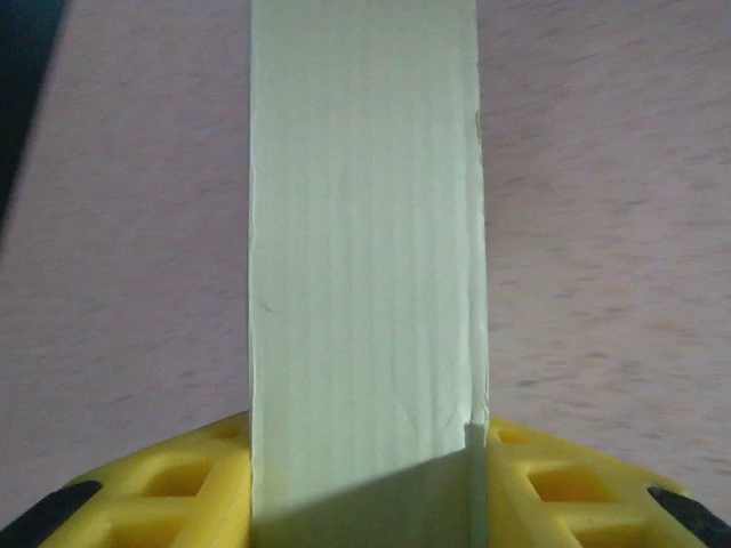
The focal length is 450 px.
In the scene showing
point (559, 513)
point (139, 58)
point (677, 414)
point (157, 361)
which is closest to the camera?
point (559, 513)

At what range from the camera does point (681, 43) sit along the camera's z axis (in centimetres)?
16.4

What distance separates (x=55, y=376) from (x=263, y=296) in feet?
1.191

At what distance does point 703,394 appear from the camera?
0.154 meters

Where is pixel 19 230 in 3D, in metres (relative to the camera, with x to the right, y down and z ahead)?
(-0.304, -0.038, 0.387)

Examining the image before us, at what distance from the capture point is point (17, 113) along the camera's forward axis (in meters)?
0.379

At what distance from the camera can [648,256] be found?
165mm

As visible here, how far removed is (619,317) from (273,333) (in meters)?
0.147

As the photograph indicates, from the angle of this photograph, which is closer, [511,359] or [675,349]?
[675,349]

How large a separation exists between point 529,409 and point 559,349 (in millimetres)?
27

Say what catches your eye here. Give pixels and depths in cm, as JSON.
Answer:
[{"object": "paper box", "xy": [366, 228], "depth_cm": 7.3}]

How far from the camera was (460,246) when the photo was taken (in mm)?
72

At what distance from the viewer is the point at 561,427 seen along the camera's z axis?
0.175m

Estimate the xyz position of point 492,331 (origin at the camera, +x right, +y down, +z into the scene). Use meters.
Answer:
(0.054, 0.025, 0.190)

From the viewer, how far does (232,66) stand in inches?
10.87

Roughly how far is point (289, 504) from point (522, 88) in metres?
0.186

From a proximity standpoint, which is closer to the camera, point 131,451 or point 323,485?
point 323,485

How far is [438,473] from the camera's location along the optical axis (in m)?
0.069
